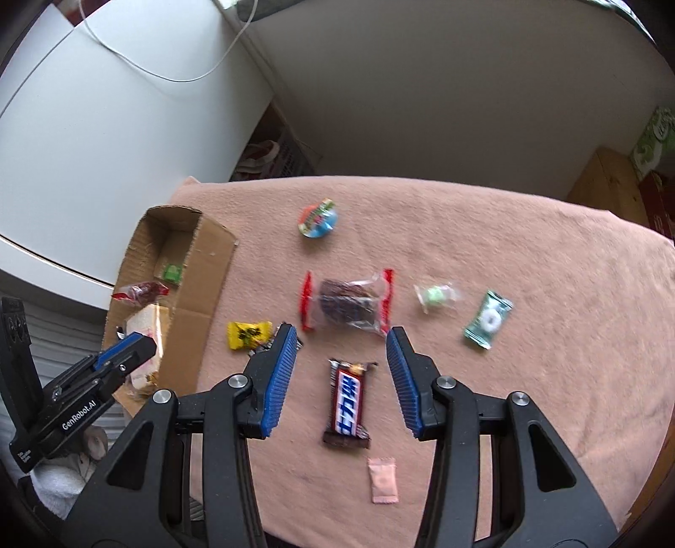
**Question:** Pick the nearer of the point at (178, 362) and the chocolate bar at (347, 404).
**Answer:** The chocolate bar at (347, 404), I think.

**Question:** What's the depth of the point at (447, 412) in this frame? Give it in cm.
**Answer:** Around 6.5 centimetres.

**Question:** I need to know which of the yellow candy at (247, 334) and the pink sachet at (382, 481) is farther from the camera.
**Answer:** I'd go with the yellow candy.

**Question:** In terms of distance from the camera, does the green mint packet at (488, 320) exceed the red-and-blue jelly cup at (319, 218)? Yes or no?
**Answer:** No

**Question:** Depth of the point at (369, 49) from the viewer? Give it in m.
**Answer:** It's about 0.426 metres away.

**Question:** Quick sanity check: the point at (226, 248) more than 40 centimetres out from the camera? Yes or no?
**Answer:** No

